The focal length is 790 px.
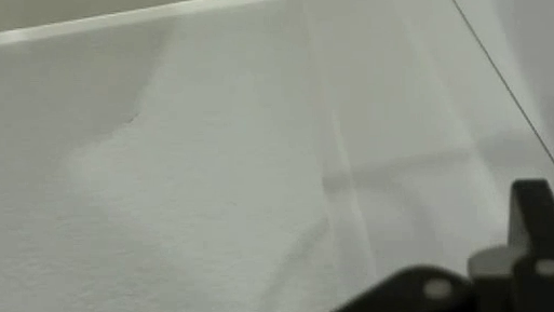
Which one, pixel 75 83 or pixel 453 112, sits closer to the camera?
pixel 453 112

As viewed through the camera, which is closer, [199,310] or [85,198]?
[199,310]

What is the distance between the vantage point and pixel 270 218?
568 millimetres

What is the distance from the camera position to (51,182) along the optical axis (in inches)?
26.98

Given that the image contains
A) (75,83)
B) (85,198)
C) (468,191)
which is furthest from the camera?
(75,83)

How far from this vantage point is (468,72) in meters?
0.445

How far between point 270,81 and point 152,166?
149 mm

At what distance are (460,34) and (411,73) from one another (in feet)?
0.184

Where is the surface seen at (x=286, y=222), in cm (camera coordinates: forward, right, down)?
(55.8, 0.8, 4.6)

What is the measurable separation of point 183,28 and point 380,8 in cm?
39.3

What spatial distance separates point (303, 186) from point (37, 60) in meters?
0.429

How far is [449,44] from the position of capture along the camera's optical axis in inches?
18.87

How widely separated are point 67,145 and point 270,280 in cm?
30.1

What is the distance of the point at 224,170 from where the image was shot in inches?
25.49

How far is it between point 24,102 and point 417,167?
549mm

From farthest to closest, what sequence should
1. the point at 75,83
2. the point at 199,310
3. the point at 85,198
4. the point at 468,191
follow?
the point at 75,83, the point at 85,198, the point at 199,310, the point at 468,191

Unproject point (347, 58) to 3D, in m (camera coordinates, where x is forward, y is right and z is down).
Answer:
(0.495, 0.044, -0.061)

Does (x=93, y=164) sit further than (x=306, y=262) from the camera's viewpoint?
Yes

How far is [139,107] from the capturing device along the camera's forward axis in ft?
2.516

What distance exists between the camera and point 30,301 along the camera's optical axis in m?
0.550

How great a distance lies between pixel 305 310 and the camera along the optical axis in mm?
480

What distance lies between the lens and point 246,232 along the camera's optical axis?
557 mm

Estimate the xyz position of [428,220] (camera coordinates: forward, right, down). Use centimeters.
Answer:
(33.7, 6.5, 2.8)
